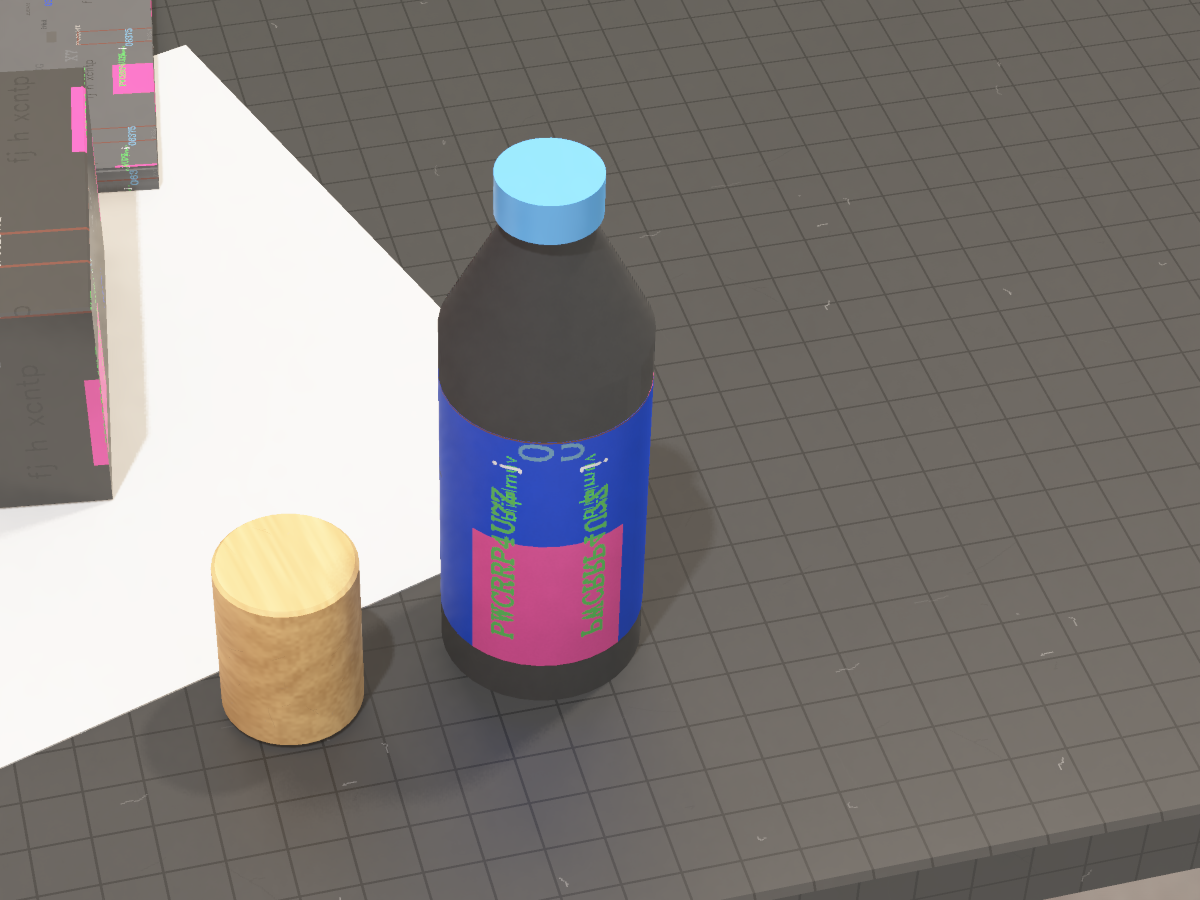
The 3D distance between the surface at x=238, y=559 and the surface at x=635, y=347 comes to 13 cm.
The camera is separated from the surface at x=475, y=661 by 90 cm.
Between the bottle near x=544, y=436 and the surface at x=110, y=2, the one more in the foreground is the bottle near x=544, y=436.
